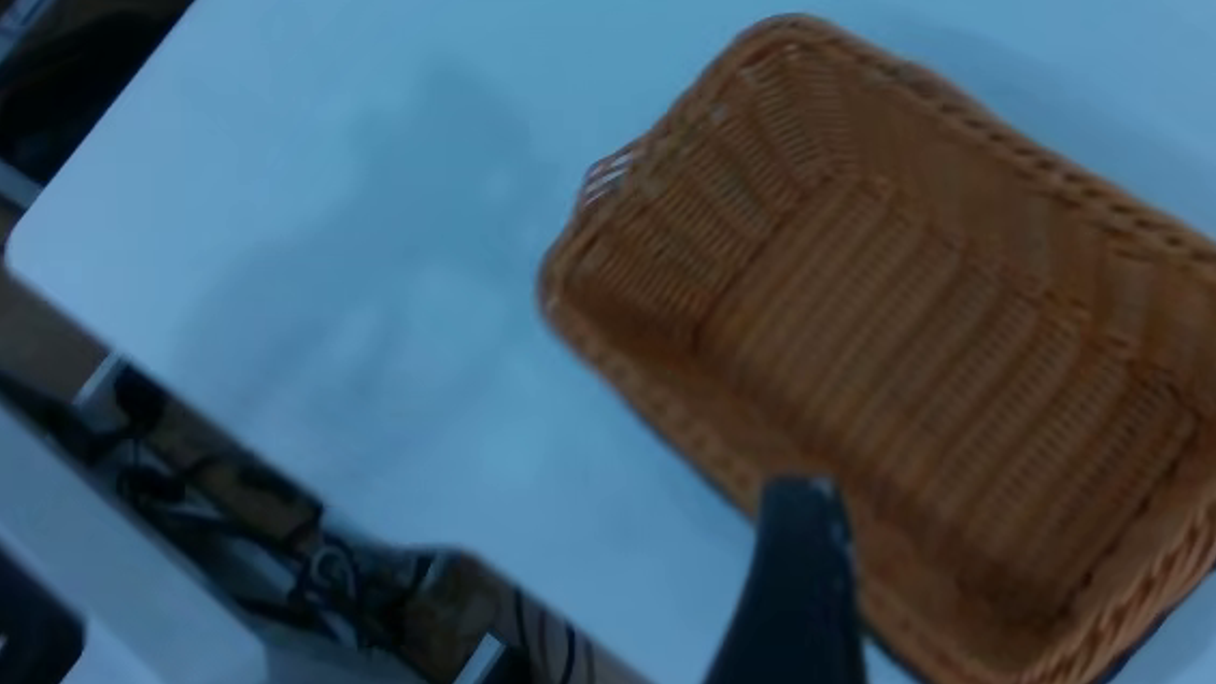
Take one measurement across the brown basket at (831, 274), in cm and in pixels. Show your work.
Real span ≈ 30.7 cm
Opposite edges: (687, 95), (1203, 573)
Span in pixels = √((1203 − 687)² + (573 − 95)²) = 703 px
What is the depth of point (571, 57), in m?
0.84
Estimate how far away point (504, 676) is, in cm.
152.2
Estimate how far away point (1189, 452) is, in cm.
56.6
